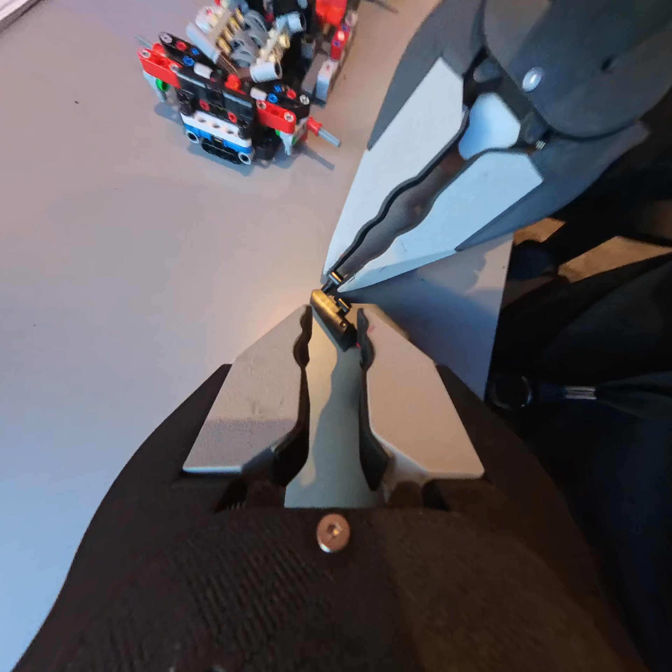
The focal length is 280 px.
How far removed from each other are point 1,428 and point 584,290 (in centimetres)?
38.9

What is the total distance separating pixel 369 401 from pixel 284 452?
2.7 centimetres

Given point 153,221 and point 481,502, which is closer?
point 481,502

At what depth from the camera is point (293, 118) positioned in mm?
158

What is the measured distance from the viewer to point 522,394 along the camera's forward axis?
20.5 centimetres

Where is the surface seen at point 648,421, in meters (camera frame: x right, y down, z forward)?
(0.170, 0.046, 0.154)

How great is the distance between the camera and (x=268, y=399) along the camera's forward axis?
81mm

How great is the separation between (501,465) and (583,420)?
163 mm

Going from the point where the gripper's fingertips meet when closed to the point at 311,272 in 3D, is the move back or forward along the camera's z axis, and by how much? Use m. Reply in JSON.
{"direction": "forward", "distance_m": 0.020}

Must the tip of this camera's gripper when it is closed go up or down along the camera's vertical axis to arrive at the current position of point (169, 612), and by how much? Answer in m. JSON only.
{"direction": "down", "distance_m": 0.055}

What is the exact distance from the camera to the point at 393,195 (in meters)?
0.14

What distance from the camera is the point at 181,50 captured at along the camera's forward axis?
0.15m

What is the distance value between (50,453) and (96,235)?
0.366 feet

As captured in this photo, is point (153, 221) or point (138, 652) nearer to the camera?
point (138, 652)

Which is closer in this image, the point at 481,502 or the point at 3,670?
the point at 481,502

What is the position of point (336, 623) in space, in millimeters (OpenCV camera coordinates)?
(0, 41, 40)

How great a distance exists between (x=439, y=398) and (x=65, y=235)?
0.20 m

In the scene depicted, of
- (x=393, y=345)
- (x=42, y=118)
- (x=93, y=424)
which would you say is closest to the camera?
(x=393, y=345)

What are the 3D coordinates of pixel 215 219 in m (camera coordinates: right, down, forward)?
(-0.072, -0.070, 0.168)

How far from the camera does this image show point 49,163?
0.512 ft

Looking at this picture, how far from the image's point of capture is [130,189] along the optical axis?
16.2cm

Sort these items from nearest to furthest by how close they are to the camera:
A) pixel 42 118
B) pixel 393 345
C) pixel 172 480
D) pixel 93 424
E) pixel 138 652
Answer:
1. pixel 138 652
2. pixel 172 480
3. pixel 393 345
4. pixel 93 424
5. pixel 42 118

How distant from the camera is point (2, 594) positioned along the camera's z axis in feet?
0.39

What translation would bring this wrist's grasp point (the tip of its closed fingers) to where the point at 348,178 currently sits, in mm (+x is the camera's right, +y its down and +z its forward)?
(9, -92, 39)

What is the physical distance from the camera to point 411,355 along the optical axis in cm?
9.9

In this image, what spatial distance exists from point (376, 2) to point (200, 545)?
36.0 centimetres

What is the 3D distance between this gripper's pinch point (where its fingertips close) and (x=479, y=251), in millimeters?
120
